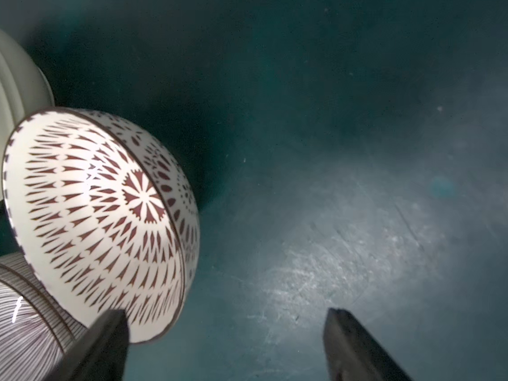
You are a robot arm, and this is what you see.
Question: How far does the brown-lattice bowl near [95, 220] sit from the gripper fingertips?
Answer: around 11.7 centimetres

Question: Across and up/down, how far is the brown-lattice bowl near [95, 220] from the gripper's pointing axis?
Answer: 7.4 centimetres to the left, 2.6 centimetres down

